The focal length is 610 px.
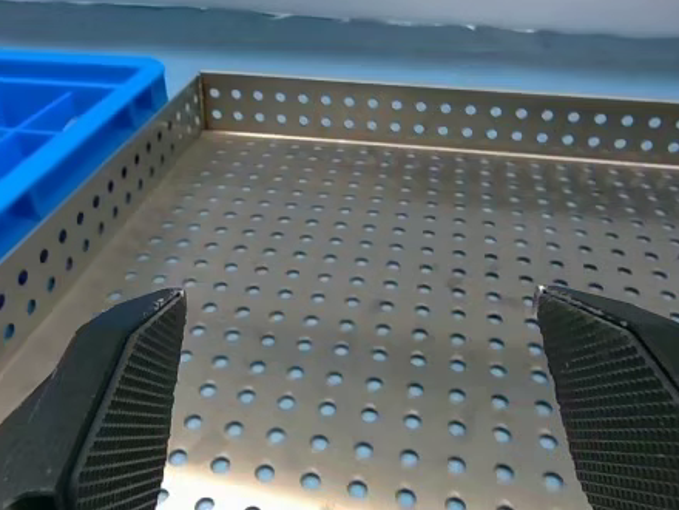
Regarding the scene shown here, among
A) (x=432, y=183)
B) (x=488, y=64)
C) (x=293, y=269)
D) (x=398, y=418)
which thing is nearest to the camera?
(x=398, y=418)

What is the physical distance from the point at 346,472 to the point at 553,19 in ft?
1.724

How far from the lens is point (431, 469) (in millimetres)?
219

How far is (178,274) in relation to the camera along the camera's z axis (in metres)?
0.306

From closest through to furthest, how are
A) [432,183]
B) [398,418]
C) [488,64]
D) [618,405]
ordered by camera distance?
[618,405] < [398,418] < [432,183] < [488,64]

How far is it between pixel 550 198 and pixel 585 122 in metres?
0.070

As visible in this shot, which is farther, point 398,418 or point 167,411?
point 398,418

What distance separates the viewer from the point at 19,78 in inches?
15.15

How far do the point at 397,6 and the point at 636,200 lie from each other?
1.104ft

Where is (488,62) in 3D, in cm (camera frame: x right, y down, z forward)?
(12.8, -16.7, 53.5)

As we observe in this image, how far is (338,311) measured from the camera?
28.6cm

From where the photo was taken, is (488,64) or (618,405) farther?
(488,64)

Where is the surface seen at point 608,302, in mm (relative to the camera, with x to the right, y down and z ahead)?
(39, 7, 92)

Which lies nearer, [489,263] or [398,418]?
[398,418]

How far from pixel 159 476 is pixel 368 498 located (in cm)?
13.7

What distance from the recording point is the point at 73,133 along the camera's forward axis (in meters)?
0.298

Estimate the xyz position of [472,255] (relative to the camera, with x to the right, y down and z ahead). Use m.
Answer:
(0.069, 0.000, 0.326)

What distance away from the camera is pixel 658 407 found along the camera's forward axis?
75 millimetres

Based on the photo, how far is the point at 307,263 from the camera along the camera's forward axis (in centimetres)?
31.6

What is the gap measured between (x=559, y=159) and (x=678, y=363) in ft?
1.204

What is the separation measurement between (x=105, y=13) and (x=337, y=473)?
590 mm

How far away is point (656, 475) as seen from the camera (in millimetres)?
75

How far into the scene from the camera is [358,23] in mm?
609
